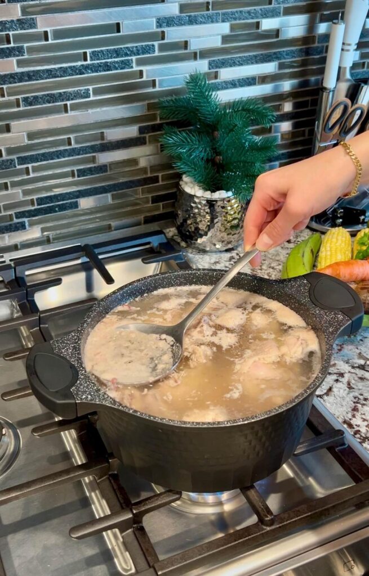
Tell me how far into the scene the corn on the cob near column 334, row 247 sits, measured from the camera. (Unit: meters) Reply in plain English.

About 1.269 meters.

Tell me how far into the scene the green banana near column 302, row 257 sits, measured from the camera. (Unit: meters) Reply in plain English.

About 1.268 meters.

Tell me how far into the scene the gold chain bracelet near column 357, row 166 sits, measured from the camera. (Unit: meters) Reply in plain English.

About 1.041 meters.

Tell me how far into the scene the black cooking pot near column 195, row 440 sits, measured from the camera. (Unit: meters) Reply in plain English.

About 0.889 meters.

